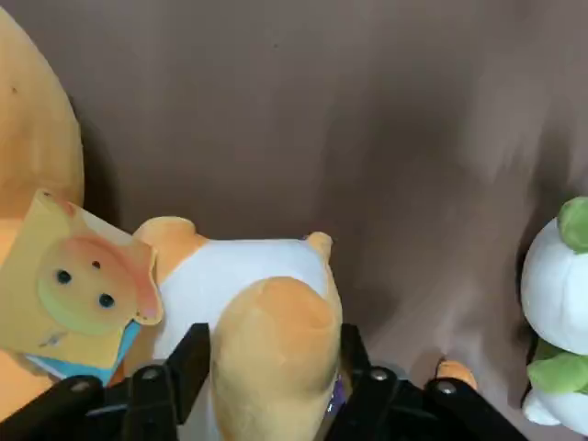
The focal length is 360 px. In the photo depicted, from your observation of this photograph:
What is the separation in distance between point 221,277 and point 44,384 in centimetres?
8.2

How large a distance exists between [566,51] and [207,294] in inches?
13.89

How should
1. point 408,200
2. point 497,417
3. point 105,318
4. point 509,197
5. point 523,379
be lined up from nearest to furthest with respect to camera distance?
point 497,417, point 105,318, point 408,200, point 509,197, point 523,379

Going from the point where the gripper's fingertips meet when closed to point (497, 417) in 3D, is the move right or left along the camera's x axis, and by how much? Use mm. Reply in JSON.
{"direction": "right", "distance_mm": 58}

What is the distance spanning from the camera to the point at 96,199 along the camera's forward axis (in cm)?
23.5

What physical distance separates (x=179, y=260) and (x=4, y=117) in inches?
3.68

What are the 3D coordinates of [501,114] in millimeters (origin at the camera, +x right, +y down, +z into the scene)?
(172, -93, 296)

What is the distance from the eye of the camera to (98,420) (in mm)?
95

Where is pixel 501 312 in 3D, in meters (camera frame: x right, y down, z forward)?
(0.192, 0.081, 0.330)

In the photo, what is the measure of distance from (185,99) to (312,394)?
197 millimetres

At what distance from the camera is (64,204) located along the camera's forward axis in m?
0.16

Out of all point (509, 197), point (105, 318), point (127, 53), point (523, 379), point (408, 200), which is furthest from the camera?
point (523, 379)

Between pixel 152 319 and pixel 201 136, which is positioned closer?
pixel 152 319

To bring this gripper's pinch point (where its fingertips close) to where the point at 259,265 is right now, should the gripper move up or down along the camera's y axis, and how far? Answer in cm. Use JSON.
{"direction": "up", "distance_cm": 3.3}

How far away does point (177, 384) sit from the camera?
111 millimetres

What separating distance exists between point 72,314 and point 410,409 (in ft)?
0.44

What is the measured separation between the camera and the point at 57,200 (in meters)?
0.15

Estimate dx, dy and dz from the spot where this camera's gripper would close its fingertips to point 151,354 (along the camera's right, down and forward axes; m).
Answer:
(-0.058, 0.008, 0.007)

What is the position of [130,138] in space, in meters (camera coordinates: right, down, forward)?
(-0.109, -0.058, 0.234)

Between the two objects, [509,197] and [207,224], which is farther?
[509,197]

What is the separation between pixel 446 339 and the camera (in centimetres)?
32.0

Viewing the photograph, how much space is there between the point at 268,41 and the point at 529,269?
0.27m

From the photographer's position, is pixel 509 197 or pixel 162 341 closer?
pixel 162 341

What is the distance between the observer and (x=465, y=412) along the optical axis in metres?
0.09

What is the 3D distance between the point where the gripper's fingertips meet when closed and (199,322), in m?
0.04

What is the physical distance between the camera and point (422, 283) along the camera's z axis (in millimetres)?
305

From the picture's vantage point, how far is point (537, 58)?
296mm
